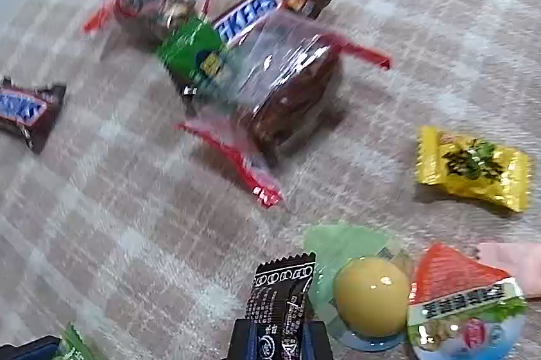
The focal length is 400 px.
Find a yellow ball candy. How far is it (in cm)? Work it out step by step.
Position in the image: (369, 288)
Opposite edges: (371, 257), (371, 337)
Span in the image = 337 - 257 = 80 px
Actual span ≈ 2.7 cm
Distance from the camera = focal length * actual span / span in the image = 400 * 2.7 / 80 = 13.5 cm
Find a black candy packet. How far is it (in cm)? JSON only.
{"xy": [276, 306], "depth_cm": 12.9}
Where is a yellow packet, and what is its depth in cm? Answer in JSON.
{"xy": [472, 167], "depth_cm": 12.9}
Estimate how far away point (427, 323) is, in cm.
11.7
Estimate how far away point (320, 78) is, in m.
0.13
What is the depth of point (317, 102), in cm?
14.0
